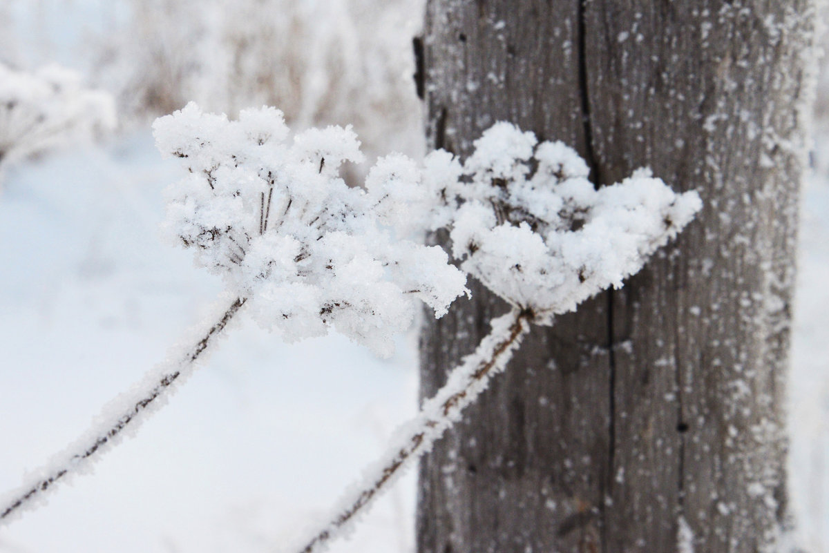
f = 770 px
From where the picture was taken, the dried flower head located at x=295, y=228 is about 18.6 cm away.
